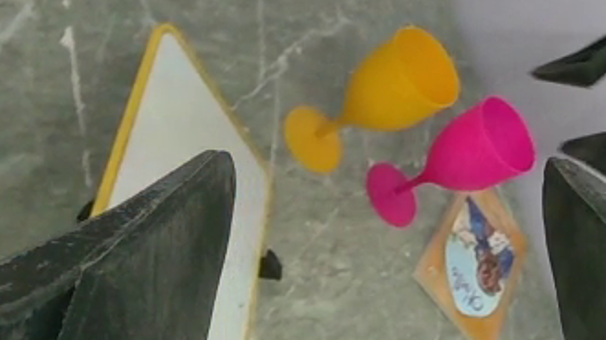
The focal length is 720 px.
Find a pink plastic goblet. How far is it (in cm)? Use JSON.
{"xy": [482, 147], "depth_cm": 67.1}
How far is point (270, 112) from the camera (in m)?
0.719
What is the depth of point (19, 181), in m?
0.509
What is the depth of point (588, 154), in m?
0.657
